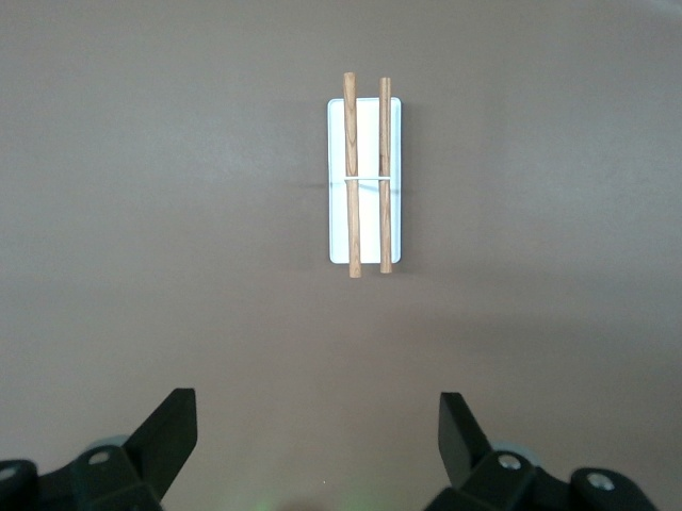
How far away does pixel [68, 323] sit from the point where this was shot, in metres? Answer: About 0.667 metres
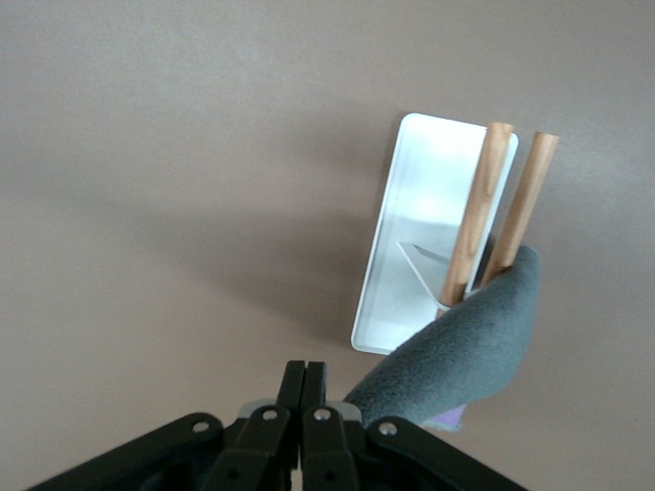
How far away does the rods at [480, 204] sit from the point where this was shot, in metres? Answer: About 0.244 metres
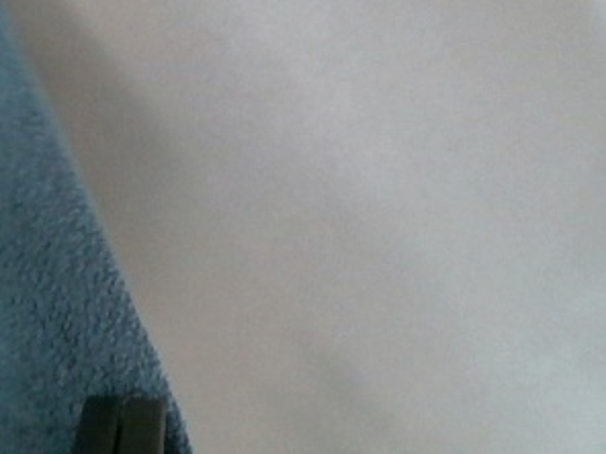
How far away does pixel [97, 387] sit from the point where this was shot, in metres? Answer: About 0.189 metres
